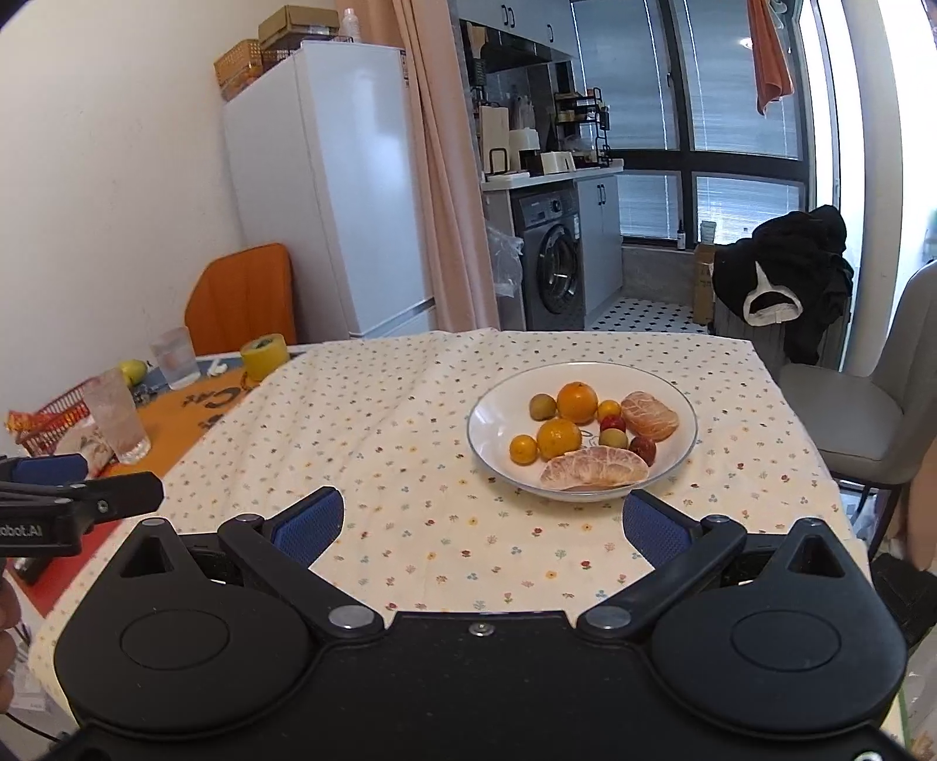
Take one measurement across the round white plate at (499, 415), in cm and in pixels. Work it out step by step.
Real span: about 20.1 cm
Opposite edges: (467, 432), (697, 432)
Apparent span = 697 - 467 = 230 px
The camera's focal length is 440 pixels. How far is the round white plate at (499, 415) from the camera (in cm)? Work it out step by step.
Distance = focal length * real span / apparent span = 440 * 20.1 / 230 = 38.5 cm
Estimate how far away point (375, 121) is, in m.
1.055
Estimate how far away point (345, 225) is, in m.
1.061
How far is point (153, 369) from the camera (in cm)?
78.0
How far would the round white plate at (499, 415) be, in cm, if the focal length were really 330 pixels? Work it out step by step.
Distance = focal length * real span / apparent span = 330 * 20.1 / 230 = 28.8 cm
